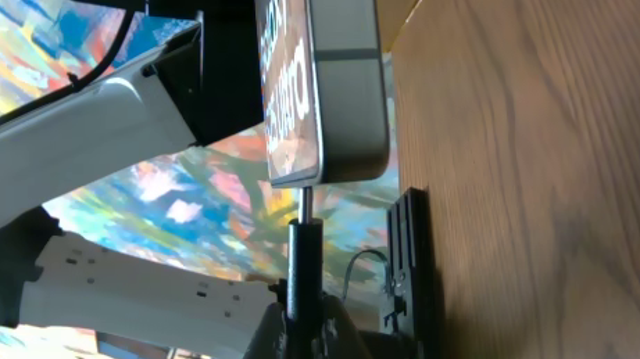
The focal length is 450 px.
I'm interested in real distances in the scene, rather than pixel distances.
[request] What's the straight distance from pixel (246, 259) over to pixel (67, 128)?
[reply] 1306 millimeters
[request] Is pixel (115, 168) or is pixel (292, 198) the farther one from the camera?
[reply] pixel (292, 198)
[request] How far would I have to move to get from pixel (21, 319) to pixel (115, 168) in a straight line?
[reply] 150 millimeters
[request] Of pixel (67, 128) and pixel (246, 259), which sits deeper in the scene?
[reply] pixel (246, 259)
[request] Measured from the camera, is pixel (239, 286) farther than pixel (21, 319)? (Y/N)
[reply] Y
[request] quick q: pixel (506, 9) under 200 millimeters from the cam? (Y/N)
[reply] N
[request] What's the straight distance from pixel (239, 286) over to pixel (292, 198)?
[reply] 844 millimeters
